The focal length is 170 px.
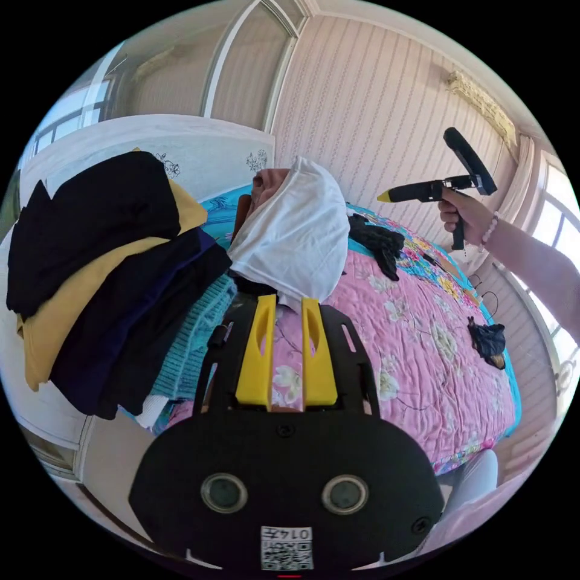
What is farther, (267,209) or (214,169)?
(214,169)

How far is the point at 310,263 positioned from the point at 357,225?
33.74 inches

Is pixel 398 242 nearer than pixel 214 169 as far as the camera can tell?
No

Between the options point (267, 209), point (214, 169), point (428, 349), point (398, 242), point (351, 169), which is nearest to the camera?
point (267, 209)

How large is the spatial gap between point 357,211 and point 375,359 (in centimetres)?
158.6

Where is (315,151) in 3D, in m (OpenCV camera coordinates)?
(0.251, -1.575, 1.451)

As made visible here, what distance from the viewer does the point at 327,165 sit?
1534 millimetres

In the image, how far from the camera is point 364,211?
163.5 cm

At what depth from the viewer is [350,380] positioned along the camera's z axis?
0.066 metres

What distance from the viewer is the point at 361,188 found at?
63.75 inches

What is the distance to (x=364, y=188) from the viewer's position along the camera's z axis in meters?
1.614

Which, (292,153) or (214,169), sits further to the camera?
(292,153)

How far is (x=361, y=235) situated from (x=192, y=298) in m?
1.007

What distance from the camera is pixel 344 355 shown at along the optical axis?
7.8cm

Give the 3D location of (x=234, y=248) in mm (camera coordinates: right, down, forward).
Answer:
(-127, -103, 351)

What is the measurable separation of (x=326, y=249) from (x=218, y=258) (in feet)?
0.816

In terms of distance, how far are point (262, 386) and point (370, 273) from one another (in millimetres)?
762

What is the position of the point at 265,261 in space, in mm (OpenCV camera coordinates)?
(-60, -75, 365)

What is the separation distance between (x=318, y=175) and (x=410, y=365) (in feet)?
1.992

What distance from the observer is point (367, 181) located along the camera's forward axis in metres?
1.548

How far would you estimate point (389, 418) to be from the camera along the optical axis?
30.6 centimetres

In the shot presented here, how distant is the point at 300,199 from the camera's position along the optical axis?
35.9cm

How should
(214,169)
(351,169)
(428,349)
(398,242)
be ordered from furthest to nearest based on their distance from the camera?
(351,169), (398,242), (214,169), (428,349)
